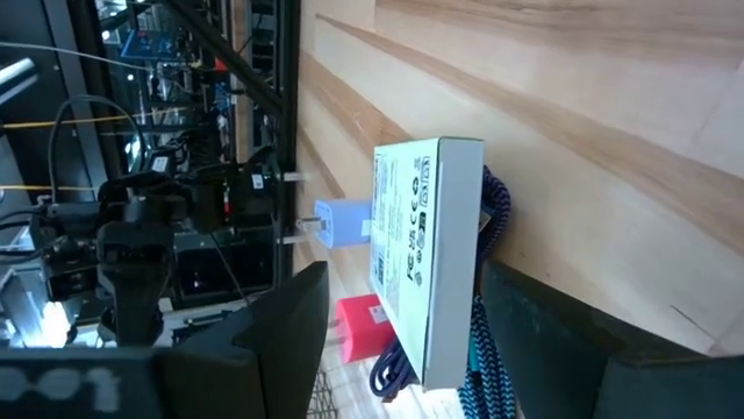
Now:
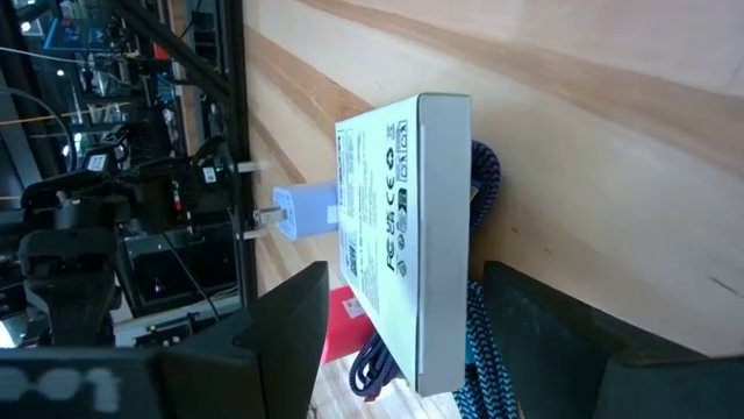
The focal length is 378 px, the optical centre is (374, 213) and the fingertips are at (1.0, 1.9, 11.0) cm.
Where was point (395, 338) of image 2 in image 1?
[411, 342]
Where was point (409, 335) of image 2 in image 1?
[420, 337]
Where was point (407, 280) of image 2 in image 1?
[421, 288]
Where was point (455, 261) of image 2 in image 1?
[463, 275]
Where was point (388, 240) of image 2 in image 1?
[410, 254]
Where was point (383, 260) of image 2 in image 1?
[404, 271]
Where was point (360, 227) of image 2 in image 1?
[388, 241]
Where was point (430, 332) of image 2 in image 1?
[438, 332]
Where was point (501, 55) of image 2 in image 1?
[518, 103]
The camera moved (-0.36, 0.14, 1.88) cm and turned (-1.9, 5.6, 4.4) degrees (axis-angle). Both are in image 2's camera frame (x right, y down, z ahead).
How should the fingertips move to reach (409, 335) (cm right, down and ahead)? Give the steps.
In image 1: (420, 337)
Lens distortion: small
Without the rotation = (420, 337) rotated by (1.9, -5.6, -4.4) degrees = (391, 320)
Shift in x = 391 - 409 = -18 px
Pixels from centre = 391 - 374 = 17 px
Depth = (focal length * move right - pixels from centre * move ahead) / shift = (378 * (-0.36) - 17 * 1.88) / (-18) = (-136.08 - 31.96) / (-18) = -168.04 / (-18) = 9.3 cm
Right of the camera = (x - centre x) * depth / focal length = (409 - 374) * 9.3 / 378 = 0.9 cm
Down from the camera = (y - centre y) * depth / focal length = (335 - 213) * 9.3 / 378 = 3.0 cm
Offset = (right, down, depth) - fingertips = (0.9, 3.0, 9.3) - (1.0, 1.9, 11.0) = (-0.1, 1.1, -1.7) cm
If I closed now, would that point be between the fingertips? yes
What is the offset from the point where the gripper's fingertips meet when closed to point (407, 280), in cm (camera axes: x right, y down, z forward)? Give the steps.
In image 1: (421, 288)
Lens distortion: small
Without the rotation = (421, 288) rotated by (1.9, -5.6, -4.4) degrees = (389, 272)
Shift in x = 389 - 407 = -18 px
Pixels from centre = 389 - 374 = 15 px
Depth = (focal length * move right - pixels from centre * move ahead) / shift = (378 * (-0.36) - 15 * 1.88) / (-18) = (-136.08 - 28.2) / (-18) = -164.28 / (-18) = 9.1 cm
Right of the camera = (x - centre x) * depth / focal length = (407 - 374) * 9.1 / 378 = 0.8 cm
Down from the camera = (y - centre y) * depth / focal length = (280 - 213) * 9.1 / 378 = 1.6 cm
Offset = (right, down, depth) - fingertips = (0.8, 1.6, 9.1) - (1.0, 1.9, 11.0) = (-0.2, -0.3, -1.9) cm
If I closed now, would that point be between the fingertips? yes
